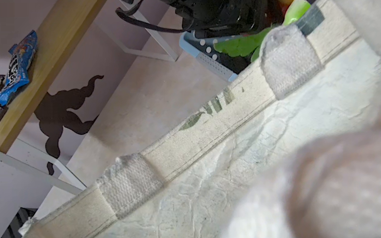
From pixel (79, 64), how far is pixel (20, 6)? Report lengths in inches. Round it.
5 inches
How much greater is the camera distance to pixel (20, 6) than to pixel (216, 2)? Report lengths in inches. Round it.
11 inches
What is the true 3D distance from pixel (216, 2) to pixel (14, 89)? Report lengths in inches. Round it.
13 inches
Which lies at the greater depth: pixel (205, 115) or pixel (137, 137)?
pixel (137, 137)
